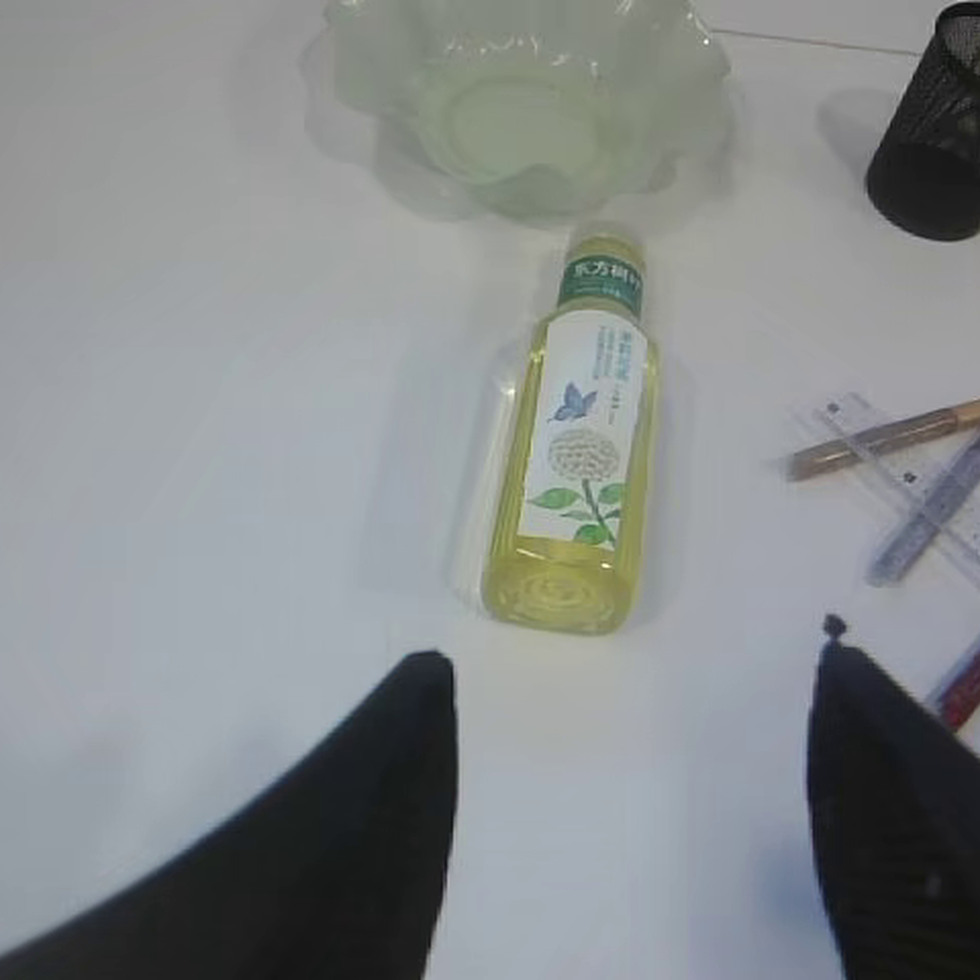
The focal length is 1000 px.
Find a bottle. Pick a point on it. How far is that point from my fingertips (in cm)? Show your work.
Where the fingertips would meet: at (634, 720), depth ≈ 12.0 cm
Bottle: at (570, 511), depth ≈ 37.8 cm
Ahead = object depth - fingertip depth = 37.8 - 12.0 = 25.8 cm
Right of the fingertips ≈ -1.9 cm
Down from the fingertips ≈ -1.1 cm
Total distance = √(ahead² + right² + down²) = √(25.8² + (-1.9)² + (-1.1)²) = 25.9 cm
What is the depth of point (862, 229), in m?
0.594
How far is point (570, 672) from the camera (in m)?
0.407
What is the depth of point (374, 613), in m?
0.406
